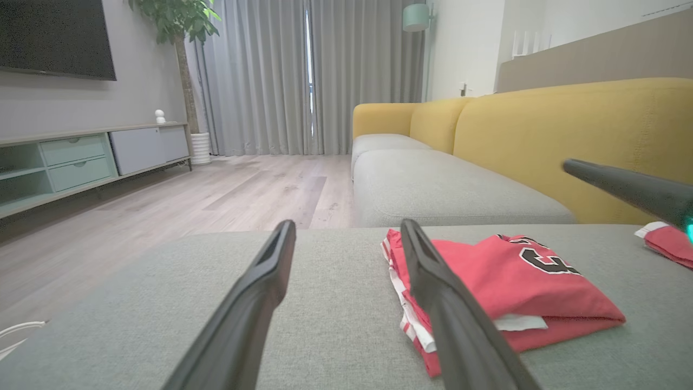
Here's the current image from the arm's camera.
Question: I'm trying to figure out how much farther back the spot at pixel column 260, row 87 is than the spot at pixel column 594, row 118. Any idea? A rough figure will do.
Answer: 2843 millimetres.

Question: Estimate the camera's range to the spot at pixel column 533, row 19. A rough figure will do.
Answer: 1574 millimetres.

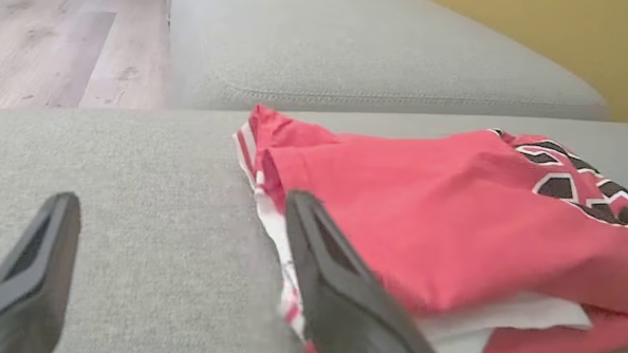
Question: Estimate the camera's range to the spot at pixel column 369, row 344. A rough figure will do.
Answer: 77 millimetres.

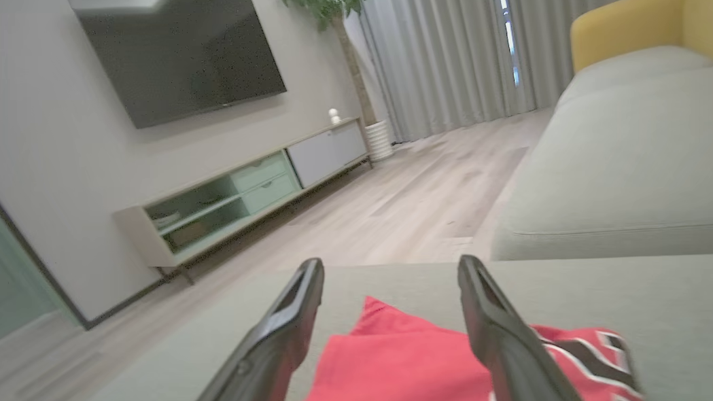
Question: Estimate the camera's range to the television @ column 175, row 51. A rough figure will do.
Answer: 2252 millimetres.

